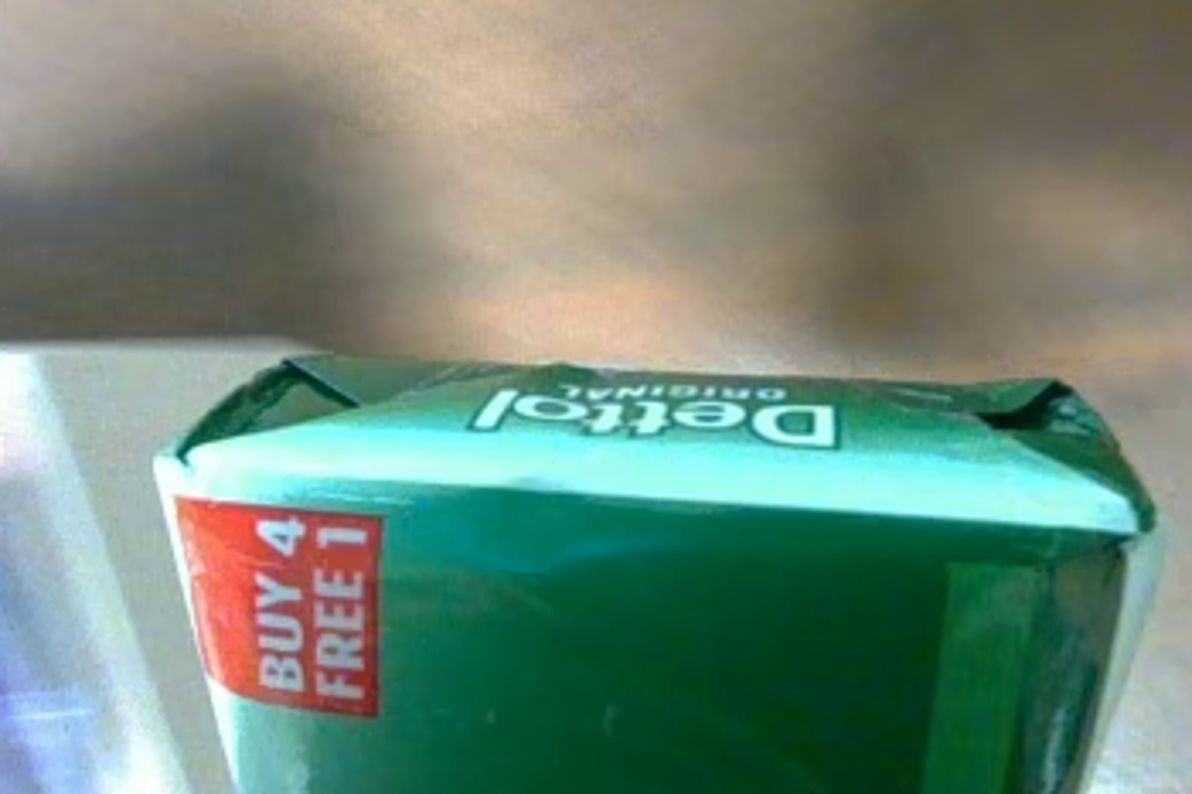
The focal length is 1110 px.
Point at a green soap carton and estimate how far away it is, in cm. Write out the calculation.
Position in the image: (665, 635)
Edges: (229, 751), (1091, 751)
Apparent size = 1091 - 229 = 862 px
True size ≈ 4.7 cm
Distance from the camera = focal length × true size / apparent size = 1110 × 4.7 / 862 = 6.1 cm
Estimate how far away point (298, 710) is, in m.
0.060
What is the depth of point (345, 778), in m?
0.061
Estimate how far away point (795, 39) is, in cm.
19.7
